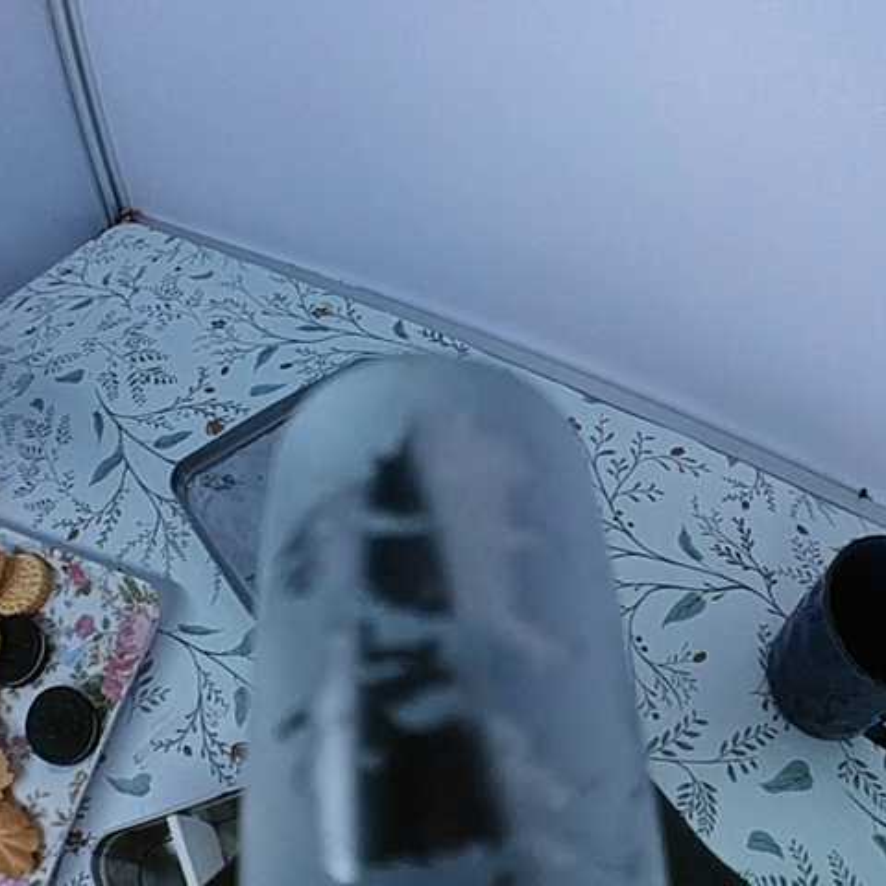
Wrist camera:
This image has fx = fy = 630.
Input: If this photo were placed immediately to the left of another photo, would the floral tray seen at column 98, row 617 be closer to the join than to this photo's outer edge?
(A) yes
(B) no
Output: B
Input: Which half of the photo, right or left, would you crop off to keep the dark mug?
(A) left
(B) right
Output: A
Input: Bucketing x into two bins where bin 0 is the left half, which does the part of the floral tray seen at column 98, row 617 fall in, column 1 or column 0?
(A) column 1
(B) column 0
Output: B
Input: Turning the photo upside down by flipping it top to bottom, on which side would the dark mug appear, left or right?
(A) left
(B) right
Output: B
